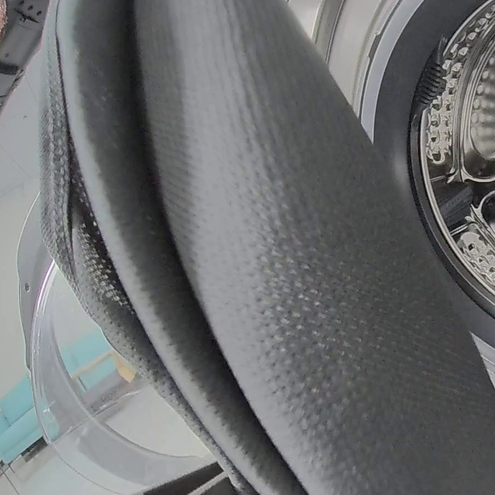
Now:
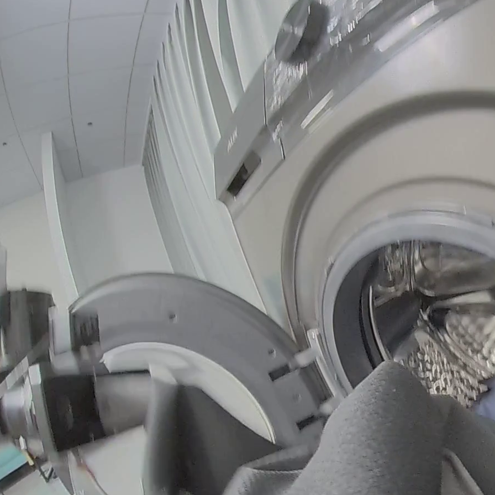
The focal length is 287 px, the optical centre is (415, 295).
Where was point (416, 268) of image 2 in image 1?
[465, 149]
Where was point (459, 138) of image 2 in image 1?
out of view
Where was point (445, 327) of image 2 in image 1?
out of view
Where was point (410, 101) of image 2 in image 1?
out of view
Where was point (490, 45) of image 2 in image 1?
out of view
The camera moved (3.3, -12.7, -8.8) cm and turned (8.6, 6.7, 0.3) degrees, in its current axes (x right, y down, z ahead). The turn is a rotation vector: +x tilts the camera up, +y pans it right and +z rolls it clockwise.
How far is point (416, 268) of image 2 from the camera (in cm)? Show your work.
In image 1: (465, 149)
Lens distortion: too large to triangulate
Depth ≈ 60.8 cm
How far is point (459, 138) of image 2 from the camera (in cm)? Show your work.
In image 1: out of view, so can't triangulate
Depth ≈ 16.1 cm
